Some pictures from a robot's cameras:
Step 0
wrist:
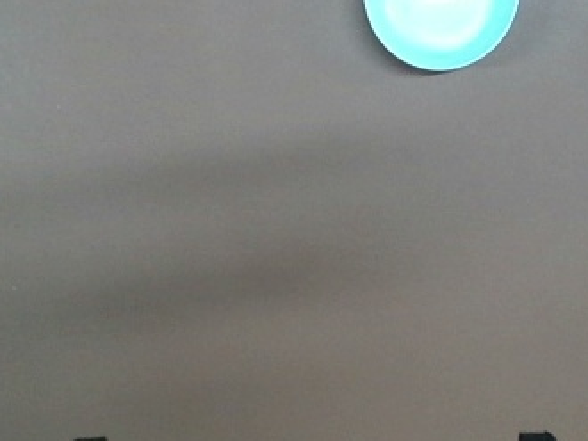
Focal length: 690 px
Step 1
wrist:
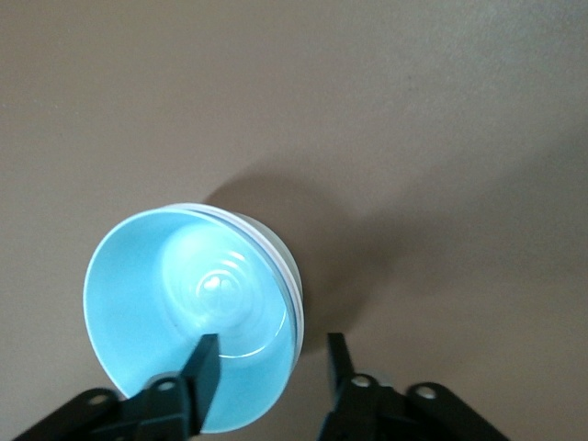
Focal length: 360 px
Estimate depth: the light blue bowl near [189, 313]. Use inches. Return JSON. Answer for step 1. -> {"answer_in": 8.5}
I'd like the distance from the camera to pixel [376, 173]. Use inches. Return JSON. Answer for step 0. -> {"answer_in": 23.6}
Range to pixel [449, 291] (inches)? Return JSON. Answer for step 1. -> {"answer_in": 7.6}
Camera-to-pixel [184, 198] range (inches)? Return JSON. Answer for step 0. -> {"answer_in": 24.7}
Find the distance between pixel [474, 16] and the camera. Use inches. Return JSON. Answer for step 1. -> {"answer_in": 6.7}
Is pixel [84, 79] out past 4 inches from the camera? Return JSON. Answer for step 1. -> {"answer": true}
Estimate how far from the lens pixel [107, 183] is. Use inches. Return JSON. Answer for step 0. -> {"answer_in": 25.0}
